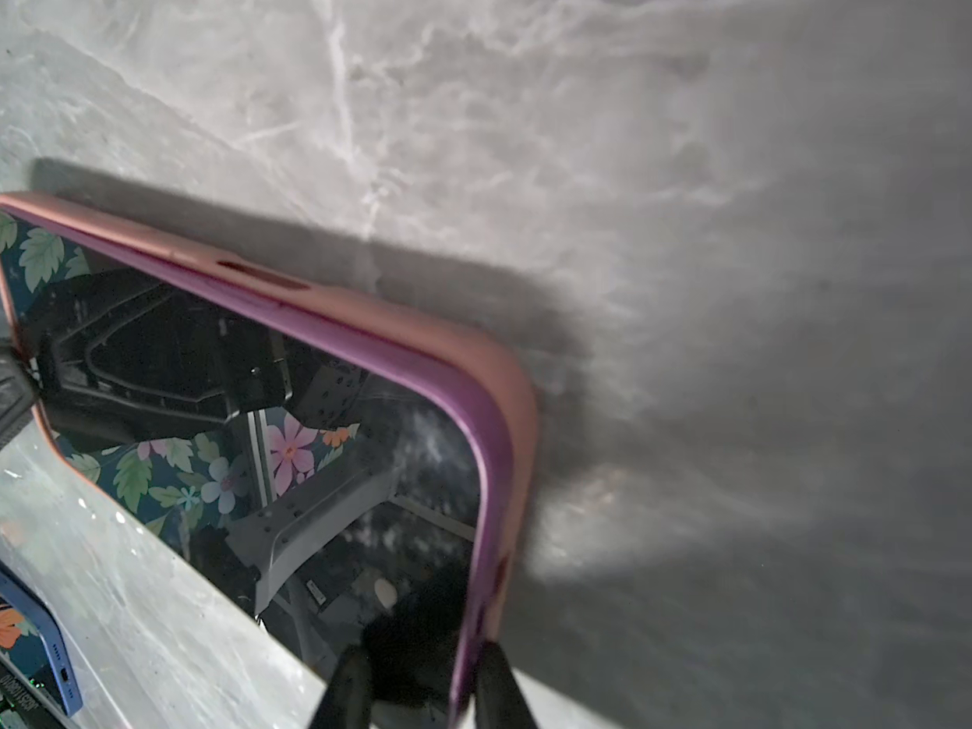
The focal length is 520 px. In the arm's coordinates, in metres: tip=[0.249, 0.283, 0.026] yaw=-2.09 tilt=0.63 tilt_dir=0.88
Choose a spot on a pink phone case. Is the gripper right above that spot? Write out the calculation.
Pink phone case: at (448, 361)
Spot straight below the gripper: (409, 669)
Gap right in the picture ≈ 0.005 m
Gap up in the picture ≈ 0.056 m
Picture right, in the arm's axes = (cos(yaw), sin(yaw)) = (cos(-2.09), sin(-2.09)) = (-0.496, -0.868)
Picture up, in the arm's axes = (-sin(yaw), cos(yaw)) = (0.868, -0.496)
Move = gap right * picture right + gap up * picture up = 0.005 * (-0.496, -0.868) + 0.056 * (0.868, -0.496) = (0.046, -0.032) m
New position = tip + move = (0.249, 0.283) + (0.046, -0.032) = (0.295, 0.251) m
Length of the move = sqrt(0.046^2 + (-0.032)^2) = 0.056 m
Lined up (within 0.02 m)? 0.056 >= 0.02, so no
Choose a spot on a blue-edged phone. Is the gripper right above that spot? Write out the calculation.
Blue-edged phone: at (58, 680)
Spot straight below the gripper: (409, 669)
Gap right in the picture ≈ -0.233 m
Gap up in the picture ≈ -0.163 m
Picture right, in the arm's axes = (cos(yaw), sin(yaw)) = (cos(-2.09), sin(-2.09)) = (-0.496, -0.868)
Picture up, in the arm's axes = (-sin(yaw), cos(yaw)) = (0.868, -0.496)
Move = gap right * picture right + gap up * picture up = -0.233 * (-0.496, -0.868) + (-0.163) * (0.868, -0.496) = (-0.026, 0.283) m
New position = tip + move = (0.249, 0.283) + (-0.026, 0.283) = (0.223, 0.566) m
Length of the move = sqrt((-0.026)^2 + 0.283^2) = 0.284 m
Lined up (within 0.02 m)? 0.284 >= 0.02, so no
